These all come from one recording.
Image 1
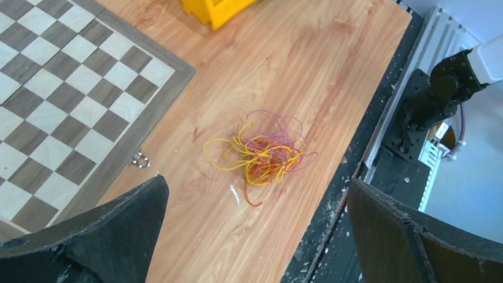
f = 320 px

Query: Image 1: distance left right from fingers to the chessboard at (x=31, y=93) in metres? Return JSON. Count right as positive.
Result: {"right_m": -0.258}
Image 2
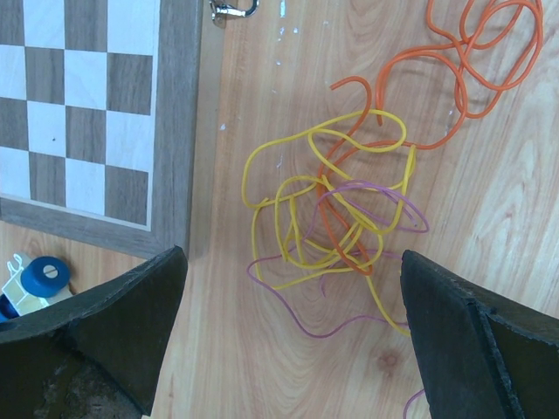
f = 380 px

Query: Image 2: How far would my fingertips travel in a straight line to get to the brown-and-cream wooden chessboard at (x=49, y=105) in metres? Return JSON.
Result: {"result_m": 0.181}
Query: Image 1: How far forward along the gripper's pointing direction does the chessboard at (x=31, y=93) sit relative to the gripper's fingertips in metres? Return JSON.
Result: {"result_m": 0.190}
